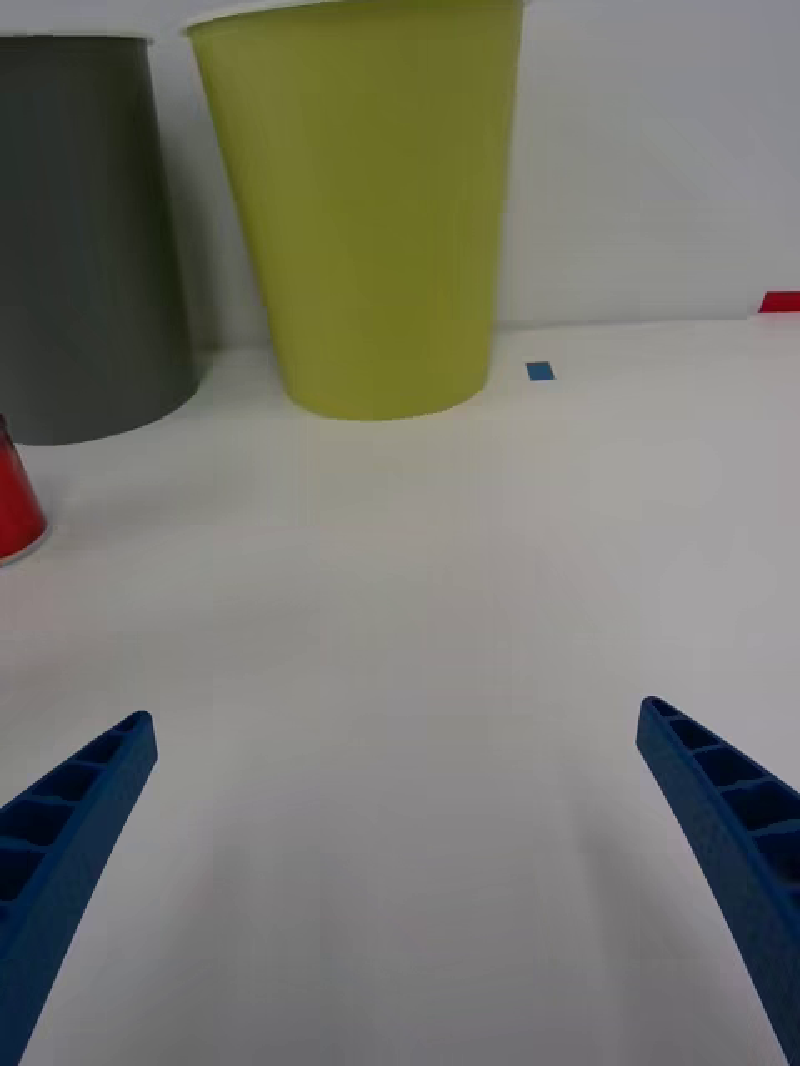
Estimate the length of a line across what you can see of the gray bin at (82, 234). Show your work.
Physical span ≈ 23.8 cm
Edge pixels: (99, 438), (100, 35)
Span in pixels = √((100 − 99)² + (438 − 35)²) = 403 px
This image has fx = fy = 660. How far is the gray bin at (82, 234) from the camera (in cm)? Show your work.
Depth = focal length × physical span ÷ span in pixels = 660 × 23.8 ÷ 403 = 39.0 cm
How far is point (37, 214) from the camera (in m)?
0.378
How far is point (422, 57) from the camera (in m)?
0.329
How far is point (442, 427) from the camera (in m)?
0.442
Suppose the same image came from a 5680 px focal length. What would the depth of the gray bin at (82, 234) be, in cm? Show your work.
Depth = focal length × physical span ÷ span in pixels = 5680 × 23.8 ÷ 403 = 335.4 cm
